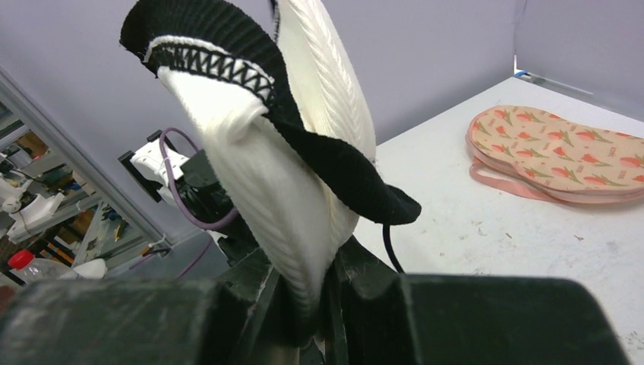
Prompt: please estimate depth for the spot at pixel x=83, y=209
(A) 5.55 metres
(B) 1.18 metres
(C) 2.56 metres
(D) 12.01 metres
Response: B

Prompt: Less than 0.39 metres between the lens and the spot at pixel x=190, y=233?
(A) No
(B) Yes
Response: A

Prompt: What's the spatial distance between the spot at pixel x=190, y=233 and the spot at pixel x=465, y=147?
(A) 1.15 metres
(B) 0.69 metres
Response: B

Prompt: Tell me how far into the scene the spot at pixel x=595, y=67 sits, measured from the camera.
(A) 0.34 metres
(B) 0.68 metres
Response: B

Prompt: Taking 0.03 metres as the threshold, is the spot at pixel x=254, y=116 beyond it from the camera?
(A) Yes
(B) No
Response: A

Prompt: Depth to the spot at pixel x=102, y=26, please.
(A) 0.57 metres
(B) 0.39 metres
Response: A

